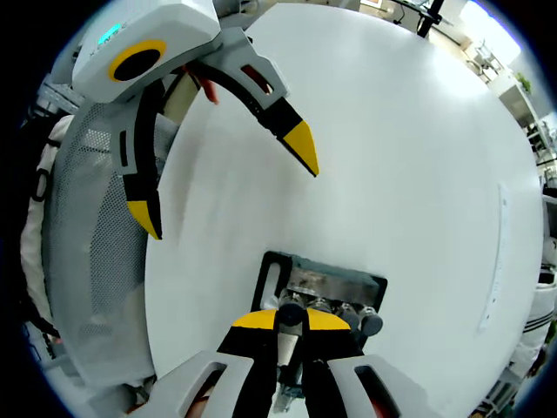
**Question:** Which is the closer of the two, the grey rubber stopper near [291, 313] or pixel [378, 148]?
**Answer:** the grey rubber stopper near [291, 313]

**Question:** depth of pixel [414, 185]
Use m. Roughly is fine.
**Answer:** 0.18 m

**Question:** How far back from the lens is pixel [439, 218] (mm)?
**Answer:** 180 mm

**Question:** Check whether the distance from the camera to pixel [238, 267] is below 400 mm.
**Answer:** yes

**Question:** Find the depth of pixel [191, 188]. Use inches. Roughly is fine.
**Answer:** 8 in

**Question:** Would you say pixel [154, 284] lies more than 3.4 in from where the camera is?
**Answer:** yes

